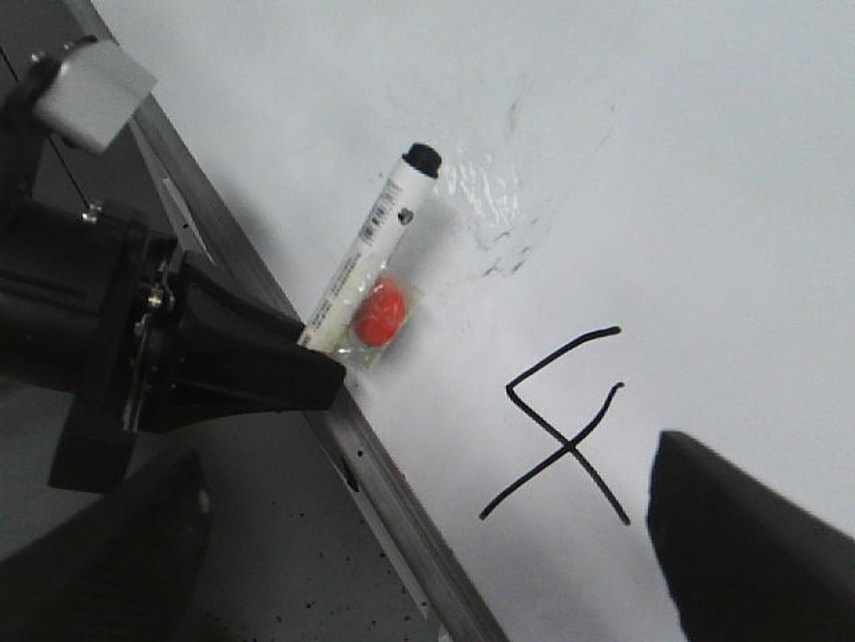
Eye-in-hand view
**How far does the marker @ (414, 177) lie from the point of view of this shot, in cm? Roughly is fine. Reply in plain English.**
From the lens, the marker @ (414, 177) is about 25 centimetres away.

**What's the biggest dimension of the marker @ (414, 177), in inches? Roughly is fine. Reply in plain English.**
A ruler laid along the marker @ (414, 177) would read about 4 inches.

